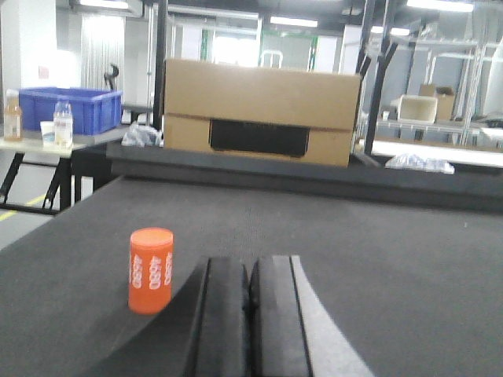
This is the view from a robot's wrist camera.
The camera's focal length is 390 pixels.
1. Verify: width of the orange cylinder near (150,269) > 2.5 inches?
No
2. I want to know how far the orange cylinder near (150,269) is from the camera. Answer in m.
0.403 metres
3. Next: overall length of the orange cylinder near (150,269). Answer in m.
0.091 metres
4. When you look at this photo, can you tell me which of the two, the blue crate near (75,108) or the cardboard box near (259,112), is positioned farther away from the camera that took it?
The blue crate
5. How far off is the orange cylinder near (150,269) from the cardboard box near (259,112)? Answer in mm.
589 millimetres
